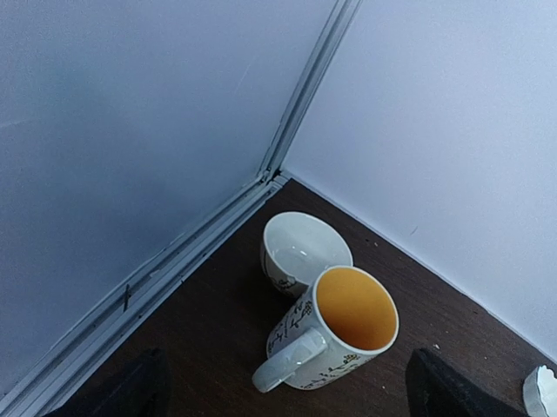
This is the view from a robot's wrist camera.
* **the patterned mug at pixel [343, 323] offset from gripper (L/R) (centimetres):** right 5.8
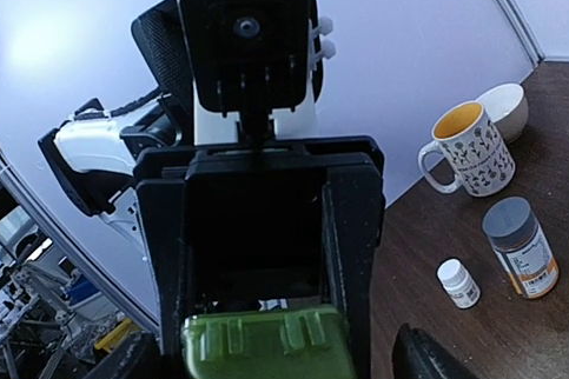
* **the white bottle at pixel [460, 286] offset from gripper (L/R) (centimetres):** right 20.6
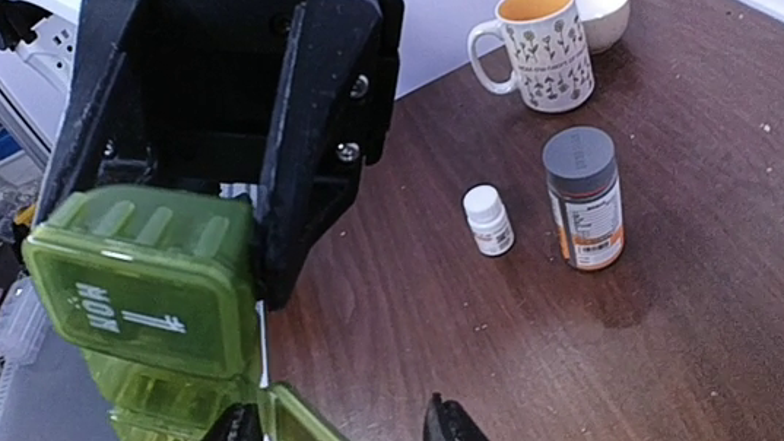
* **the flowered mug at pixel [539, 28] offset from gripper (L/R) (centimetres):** right 19.4
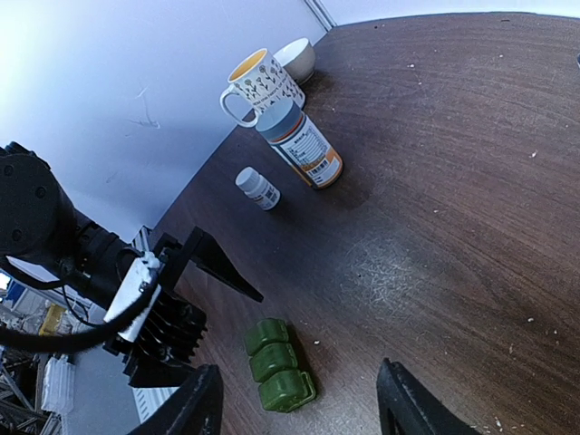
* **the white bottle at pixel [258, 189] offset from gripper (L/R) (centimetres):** left 4.9
